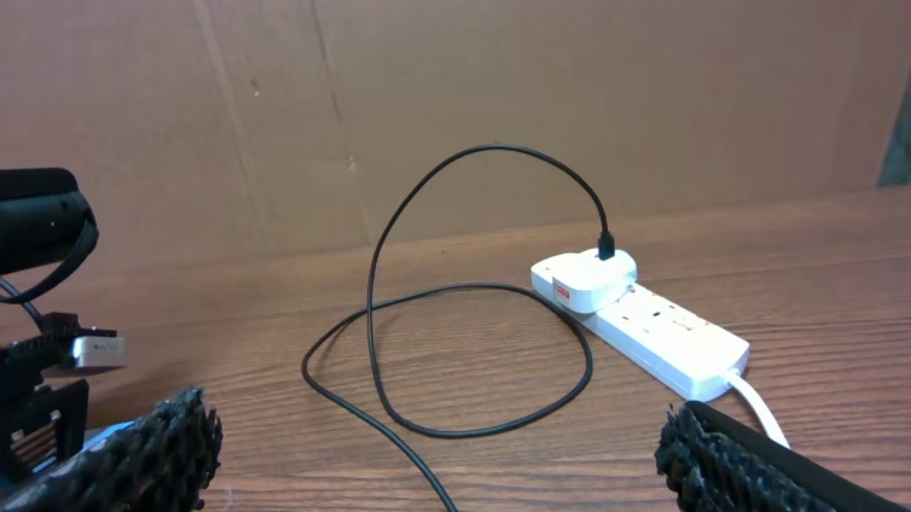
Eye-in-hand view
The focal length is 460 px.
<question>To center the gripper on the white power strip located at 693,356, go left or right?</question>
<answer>Pretty sure it's right.</answer>
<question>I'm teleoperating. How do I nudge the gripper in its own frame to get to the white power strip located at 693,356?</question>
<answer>Go 16.9 cm right, 12.8 cm down and 19.4 cm forward.</answer>
